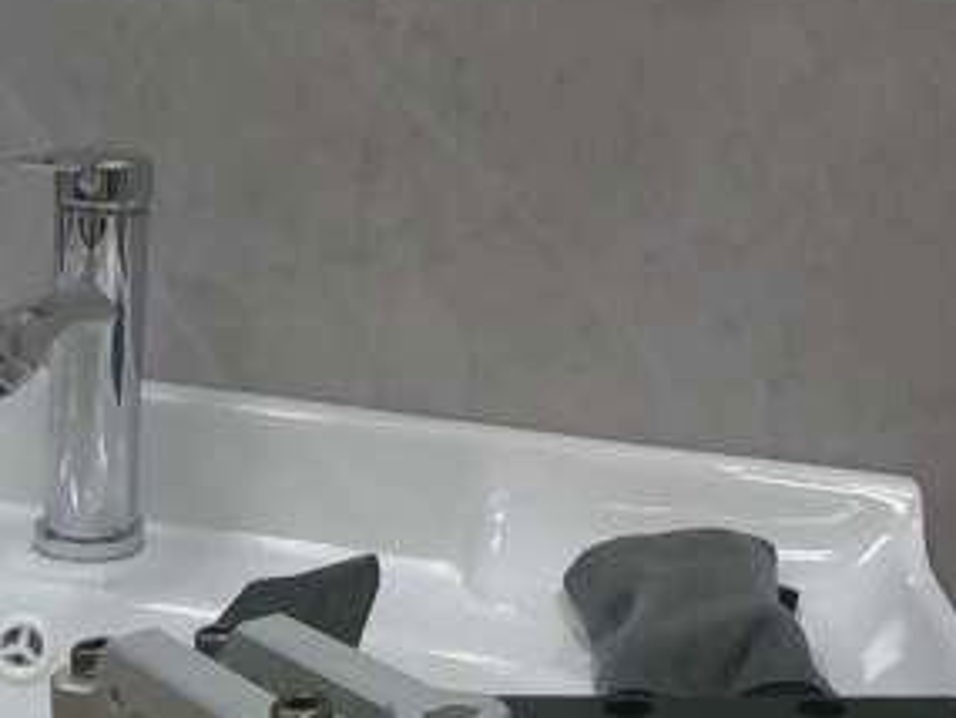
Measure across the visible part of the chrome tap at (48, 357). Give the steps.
Real span ≈ 18.2 cm
Edge pixels: (43, 547), (55, 158)
Span in the image = sqrt((55 - 43)^2 + (547 - 158)^2) = 389 px
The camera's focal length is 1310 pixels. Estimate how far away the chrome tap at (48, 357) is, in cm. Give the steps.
Distance = focal length * real span / span in the image = 1310 * 18.2 / 389 = 61.3 cm
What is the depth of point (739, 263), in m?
0.66
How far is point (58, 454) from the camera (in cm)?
59.8
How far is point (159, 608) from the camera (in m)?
0.57
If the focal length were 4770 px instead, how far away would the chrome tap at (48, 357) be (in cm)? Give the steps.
Distance = focal length * real span / span in the image = 4770 * 18.2 / 389 = 223.2 cm
